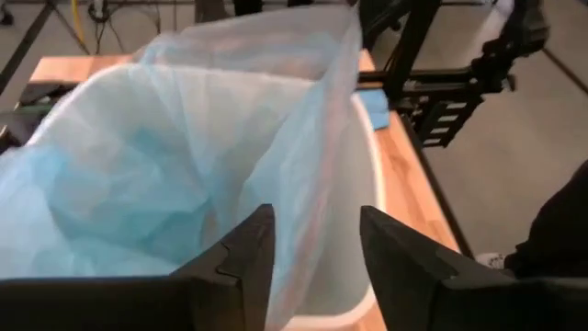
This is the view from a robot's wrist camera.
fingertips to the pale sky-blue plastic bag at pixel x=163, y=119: left by 12 cm, then up by 1 cm, then forward by 15 cm
